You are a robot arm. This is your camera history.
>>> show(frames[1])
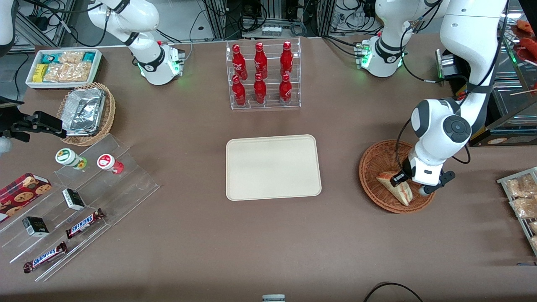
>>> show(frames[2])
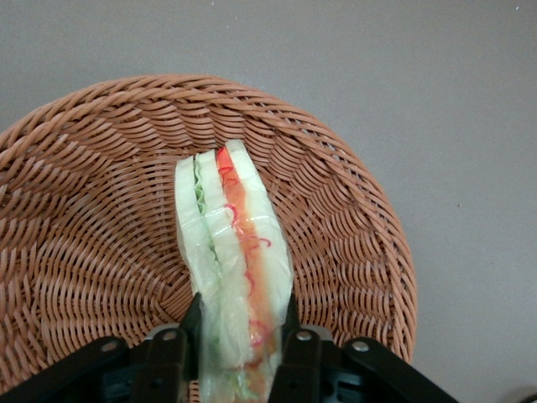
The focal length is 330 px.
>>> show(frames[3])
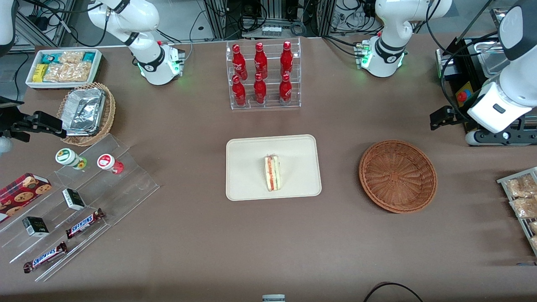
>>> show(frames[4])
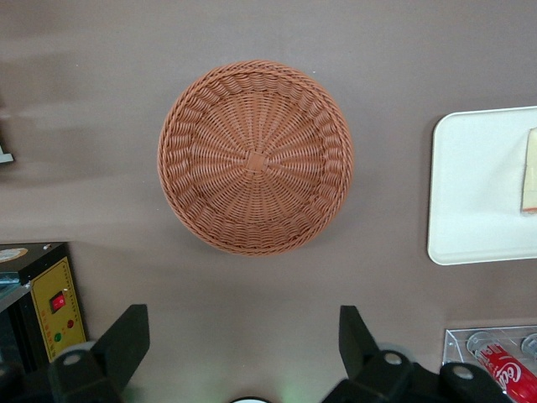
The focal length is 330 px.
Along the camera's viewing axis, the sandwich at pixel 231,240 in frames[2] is 149 millimetres out.
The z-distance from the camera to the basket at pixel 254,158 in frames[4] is 527 millimetres.
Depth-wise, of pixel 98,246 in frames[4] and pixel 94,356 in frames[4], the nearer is pixel 94,356 in frames[4].
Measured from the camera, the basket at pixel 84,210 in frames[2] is 224 millimetres away.
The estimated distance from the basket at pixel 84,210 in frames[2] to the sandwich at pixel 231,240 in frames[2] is 135 millimetres.
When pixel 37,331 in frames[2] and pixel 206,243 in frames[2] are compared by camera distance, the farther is pixel 37,331 in frames[2].
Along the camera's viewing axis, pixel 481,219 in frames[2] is 263 millimetres out.
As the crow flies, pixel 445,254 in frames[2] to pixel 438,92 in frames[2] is 128 millimetres.
